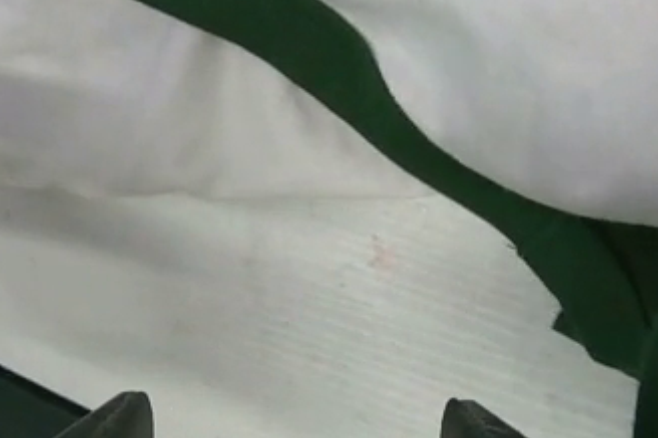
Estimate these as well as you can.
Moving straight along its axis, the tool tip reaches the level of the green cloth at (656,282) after 4.0cm.
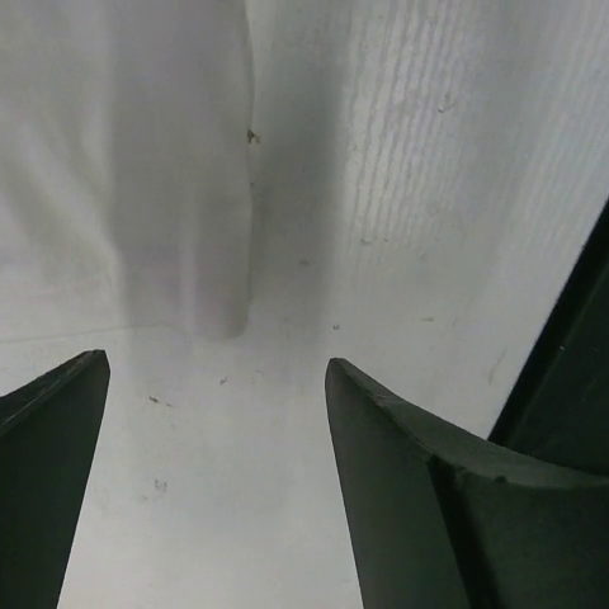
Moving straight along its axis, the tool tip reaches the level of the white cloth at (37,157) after 5.6cm.
